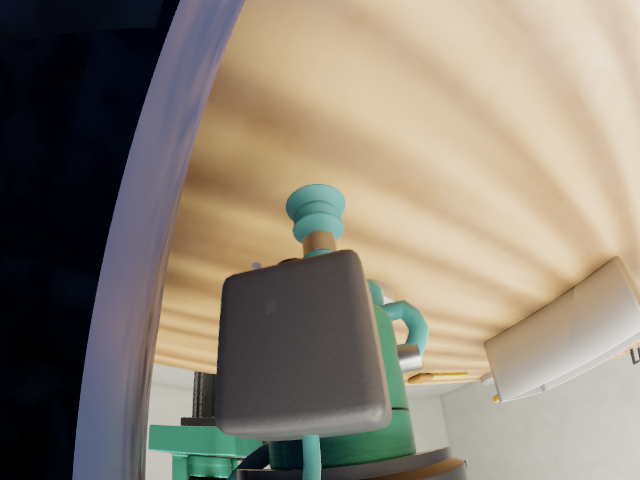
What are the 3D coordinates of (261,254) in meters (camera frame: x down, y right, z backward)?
(0.009, -0.036, -0.199)

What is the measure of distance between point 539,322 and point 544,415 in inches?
207.11

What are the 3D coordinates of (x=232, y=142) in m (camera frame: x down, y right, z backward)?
(-0.043, -0.038, -0.136)

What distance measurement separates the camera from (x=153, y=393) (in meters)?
3.340

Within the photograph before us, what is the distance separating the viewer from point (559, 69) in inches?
4.34

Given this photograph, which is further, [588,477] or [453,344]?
[588,477]

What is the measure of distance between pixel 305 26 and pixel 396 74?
4.1 centimetres

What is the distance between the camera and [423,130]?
5.46 inches

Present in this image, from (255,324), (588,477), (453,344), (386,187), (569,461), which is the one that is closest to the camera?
(255,324)

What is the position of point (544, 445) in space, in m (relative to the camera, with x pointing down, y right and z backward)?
(3.122, 3.410, -3.426)

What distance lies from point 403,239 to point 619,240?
0.260 meters

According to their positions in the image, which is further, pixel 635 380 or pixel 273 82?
pixel 635 380

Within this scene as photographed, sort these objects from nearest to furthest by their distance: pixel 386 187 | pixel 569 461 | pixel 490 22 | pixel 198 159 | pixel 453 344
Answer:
pixel 490 22 → pixel 198 159 → pixel 386 187 → pixel 453 344 → pixel 569 461

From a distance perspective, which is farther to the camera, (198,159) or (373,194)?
(373,194)

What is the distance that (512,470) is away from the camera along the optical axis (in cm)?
368.6

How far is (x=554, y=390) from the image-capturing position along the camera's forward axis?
366.4 centimetres

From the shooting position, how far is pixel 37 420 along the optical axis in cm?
13.3

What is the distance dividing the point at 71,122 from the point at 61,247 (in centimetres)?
10.7

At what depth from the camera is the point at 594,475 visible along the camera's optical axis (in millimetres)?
2506

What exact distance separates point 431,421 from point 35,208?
6.414 meters

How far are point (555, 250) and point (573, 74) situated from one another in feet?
0.563

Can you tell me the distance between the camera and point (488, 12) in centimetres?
9.4

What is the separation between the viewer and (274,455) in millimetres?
68
